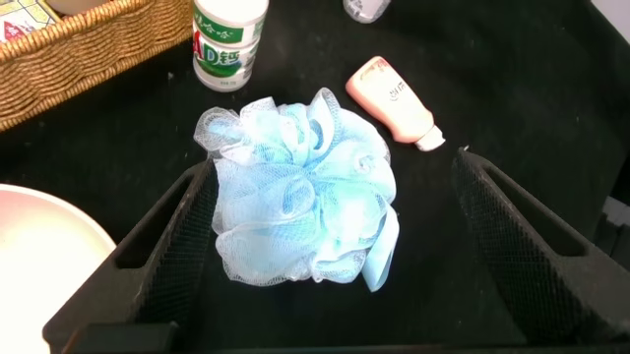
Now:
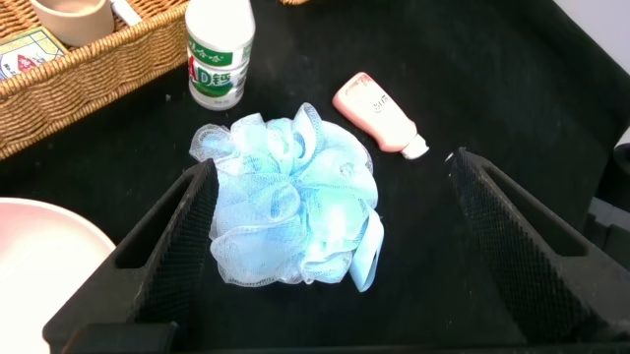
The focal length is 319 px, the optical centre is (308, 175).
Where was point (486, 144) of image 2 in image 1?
[503, 137]
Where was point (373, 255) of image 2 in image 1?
[388, 254]
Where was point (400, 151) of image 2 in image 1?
[414, 143]
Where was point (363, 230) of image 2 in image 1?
[380, 228]
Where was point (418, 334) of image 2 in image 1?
[427, 334]
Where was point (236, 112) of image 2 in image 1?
[244, 95]
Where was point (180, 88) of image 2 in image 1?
[184, 67]
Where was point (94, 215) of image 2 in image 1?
[90, 202]
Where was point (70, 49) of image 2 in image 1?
[62, 18]
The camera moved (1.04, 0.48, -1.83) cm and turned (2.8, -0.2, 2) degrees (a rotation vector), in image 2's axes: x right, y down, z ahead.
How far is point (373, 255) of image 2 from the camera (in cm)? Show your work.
Match in image 1: (388, 254)
Lens distortion: small
Corrected for the turn = (388, 254) rotated by (-2.8, 0.2, -2) degrees = (393, 268)
Disparity in x = 393 − 373 = 20 px
Pixels from centre = 393 − 308 = 85 px
Depth = (focal length × move right − pixels from centre × move ahead) / disparity = (319 × 1.04 − 85 × (-1.83)) / 20 = (331.76 − (-155.55)) / 20 = 487.31 / 20 = 24.4 cm
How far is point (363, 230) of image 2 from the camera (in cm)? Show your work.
Match in image 1: (380, 228)
Lens distortion: small
Corrected for the turn = (380, 228) rotated by (-2.8, 0.2, -2) degrees = (384, 242)
Disparity in x = 384 − 363 = 21 px
Pixels from centre = 384 − 308 = 76 px
Depth = (focal length × move right − pixels from centre × move ahead) / disparity = (319 × 1.04 − 76 × (-1.83)) / 21 = (331.76 − (-139.08)) / 21 = 470.84 / 21 = 22.4 cm
